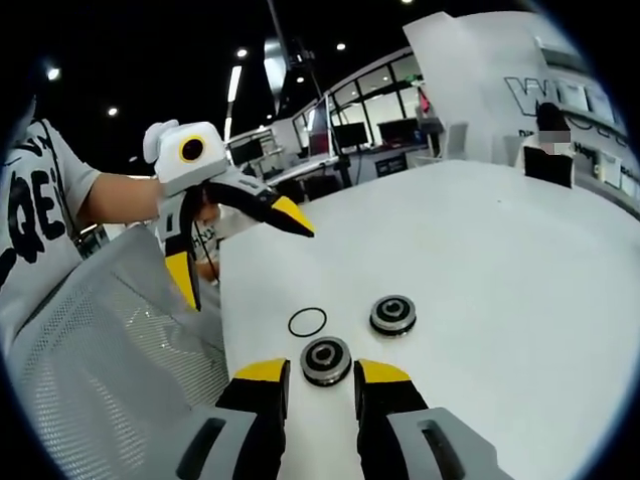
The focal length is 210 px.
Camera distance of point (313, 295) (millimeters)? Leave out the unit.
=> 258
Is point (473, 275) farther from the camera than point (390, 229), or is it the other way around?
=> point (390, 229)
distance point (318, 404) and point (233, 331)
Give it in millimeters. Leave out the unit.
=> 144
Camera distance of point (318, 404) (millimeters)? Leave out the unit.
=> 131
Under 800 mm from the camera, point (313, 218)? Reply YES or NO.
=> YES
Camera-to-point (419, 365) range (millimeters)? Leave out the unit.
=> 138
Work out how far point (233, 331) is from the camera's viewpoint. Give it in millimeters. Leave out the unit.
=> 229
